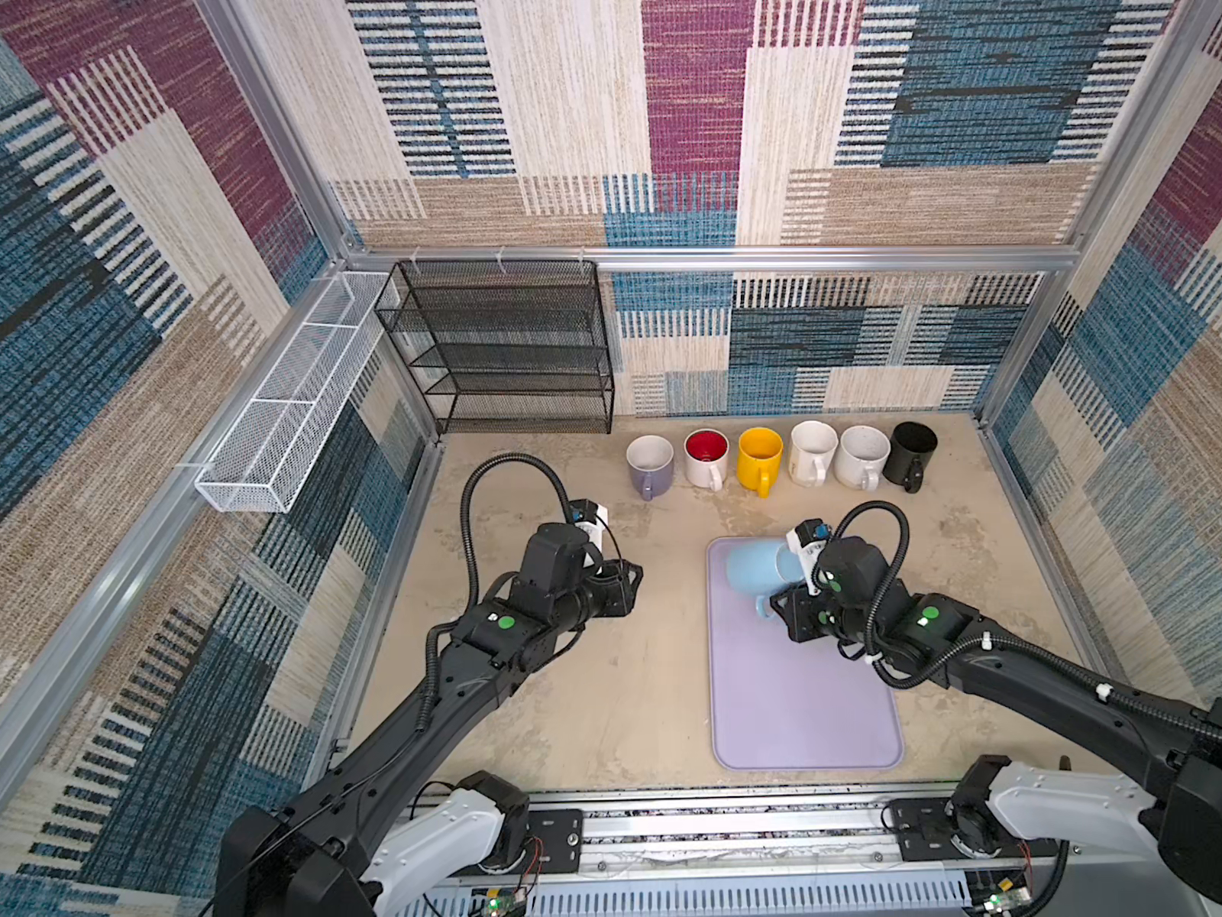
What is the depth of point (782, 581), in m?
0.774
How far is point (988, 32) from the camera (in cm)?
74.3
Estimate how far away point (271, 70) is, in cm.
76.3
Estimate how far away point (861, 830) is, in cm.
76.9
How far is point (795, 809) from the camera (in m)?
0.787
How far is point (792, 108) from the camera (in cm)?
80.5
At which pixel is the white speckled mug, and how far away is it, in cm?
(864, 449), 111.1 cm
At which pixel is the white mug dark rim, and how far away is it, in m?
(706, 449), 1.103 m
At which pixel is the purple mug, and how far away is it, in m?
(650, 456), 1.097 m
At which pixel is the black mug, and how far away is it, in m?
(913, 442), 1.070 m
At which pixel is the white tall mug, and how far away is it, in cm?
(814, 441), 107.8 cm
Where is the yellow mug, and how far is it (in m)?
(761, 447), 1.092 m
